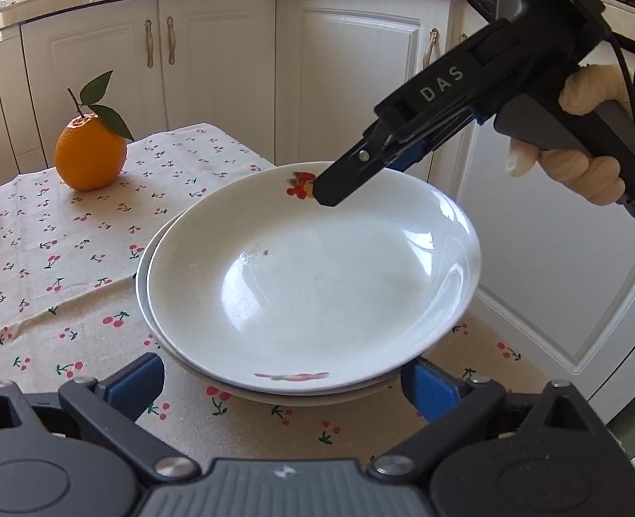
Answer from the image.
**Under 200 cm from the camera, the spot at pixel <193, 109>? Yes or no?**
yes

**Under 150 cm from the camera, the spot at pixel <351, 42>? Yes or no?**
yes

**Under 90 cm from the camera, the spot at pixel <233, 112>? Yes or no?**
no

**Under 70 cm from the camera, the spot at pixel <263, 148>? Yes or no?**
no

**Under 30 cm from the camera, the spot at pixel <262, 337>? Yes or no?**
yes

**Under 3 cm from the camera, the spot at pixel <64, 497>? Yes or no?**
no

